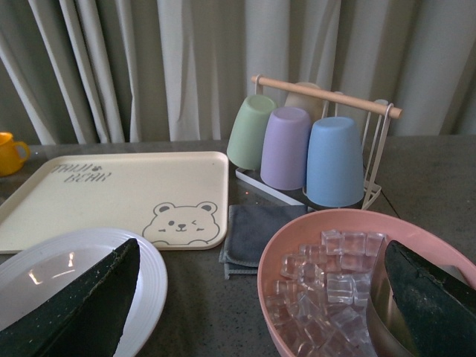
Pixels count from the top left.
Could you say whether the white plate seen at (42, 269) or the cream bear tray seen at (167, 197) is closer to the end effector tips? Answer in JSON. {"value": "white plate"}
